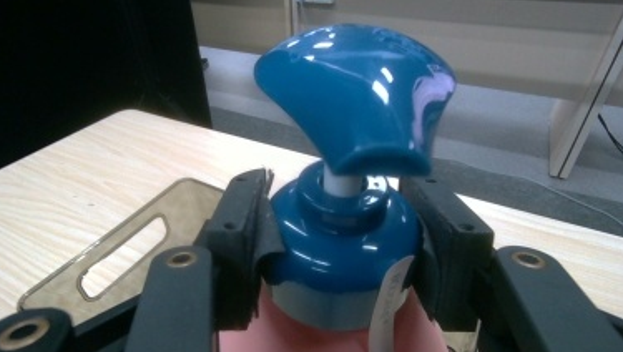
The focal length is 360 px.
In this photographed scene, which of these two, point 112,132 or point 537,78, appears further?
point 537,78

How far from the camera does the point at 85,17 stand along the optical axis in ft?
3.781

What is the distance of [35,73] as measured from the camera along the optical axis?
3.377ft

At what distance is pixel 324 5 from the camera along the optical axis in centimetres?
154.5

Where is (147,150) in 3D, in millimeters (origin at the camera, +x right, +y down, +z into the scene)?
(-240, -38, 517)

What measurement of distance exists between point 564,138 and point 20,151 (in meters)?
1.914

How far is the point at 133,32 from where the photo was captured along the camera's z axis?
1.300 m

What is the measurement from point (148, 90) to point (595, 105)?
1.680 meters

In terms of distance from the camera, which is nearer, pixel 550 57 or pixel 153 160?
pixel 153 160

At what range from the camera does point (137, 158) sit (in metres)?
0.499

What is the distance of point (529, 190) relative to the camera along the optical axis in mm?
1467

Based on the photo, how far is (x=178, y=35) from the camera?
4.319 feet

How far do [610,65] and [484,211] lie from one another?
4.035 feet

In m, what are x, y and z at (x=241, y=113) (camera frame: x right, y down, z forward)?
(-0.412, -0.367, 2.107)

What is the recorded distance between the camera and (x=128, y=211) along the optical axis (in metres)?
0.409

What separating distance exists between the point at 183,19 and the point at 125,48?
0.870 feet

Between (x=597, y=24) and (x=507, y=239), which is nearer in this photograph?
(x=507, y=239)
